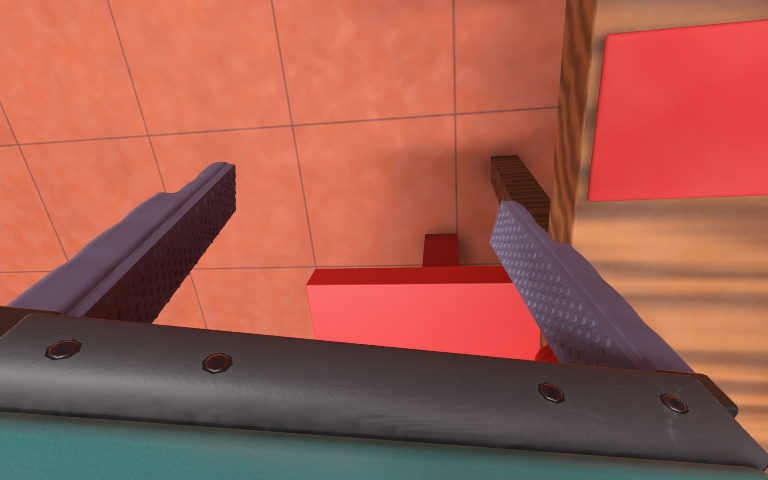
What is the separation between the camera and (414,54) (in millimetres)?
899

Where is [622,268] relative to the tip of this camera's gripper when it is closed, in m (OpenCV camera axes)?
(0.135, 0.033, 0.017)

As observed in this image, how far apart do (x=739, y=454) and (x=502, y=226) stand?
0.14 m

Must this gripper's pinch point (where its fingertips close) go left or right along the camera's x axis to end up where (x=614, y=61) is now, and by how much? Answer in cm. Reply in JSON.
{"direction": "right", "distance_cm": 10.8}

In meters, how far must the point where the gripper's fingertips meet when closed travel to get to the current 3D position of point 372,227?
0.87

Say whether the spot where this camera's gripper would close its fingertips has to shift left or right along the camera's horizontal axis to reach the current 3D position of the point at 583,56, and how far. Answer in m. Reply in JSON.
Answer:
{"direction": "right", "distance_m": 0.100}

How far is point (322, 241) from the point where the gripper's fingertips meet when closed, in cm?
91.6

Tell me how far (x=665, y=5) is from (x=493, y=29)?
771mm

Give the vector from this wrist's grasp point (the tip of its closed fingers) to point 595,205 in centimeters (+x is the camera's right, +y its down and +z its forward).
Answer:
(11.5, 0.0, 0.5)

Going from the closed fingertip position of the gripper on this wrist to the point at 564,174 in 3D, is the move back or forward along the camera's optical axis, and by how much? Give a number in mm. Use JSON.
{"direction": "forward", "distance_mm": 23}

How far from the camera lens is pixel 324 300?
0.58 meters

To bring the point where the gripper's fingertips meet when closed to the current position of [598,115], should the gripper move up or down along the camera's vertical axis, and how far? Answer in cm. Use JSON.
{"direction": "up", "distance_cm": 4.0}

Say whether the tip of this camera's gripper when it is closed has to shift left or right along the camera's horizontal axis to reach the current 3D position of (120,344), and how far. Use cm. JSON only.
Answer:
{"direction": "left", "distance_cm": 3.7}

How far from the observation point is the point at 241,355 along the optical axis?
0.236ft

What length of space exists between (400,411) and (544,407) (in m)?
0.03

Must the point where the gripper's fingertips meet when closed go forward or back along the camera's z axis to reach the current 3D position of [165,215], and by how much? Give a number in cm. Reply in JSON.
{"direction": "back", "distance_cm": 7.1}

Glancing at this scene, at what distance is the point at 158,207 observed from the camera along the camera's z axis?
0.14 meters

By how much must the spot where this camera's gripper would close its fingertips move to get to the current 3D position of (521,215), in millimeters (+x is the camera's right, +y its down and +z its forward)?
(70, 6, -17)

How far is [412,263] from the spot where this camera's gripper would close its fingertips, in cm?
90.2

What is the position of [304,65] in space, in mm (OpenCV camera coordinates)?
(-178, -390, 936)
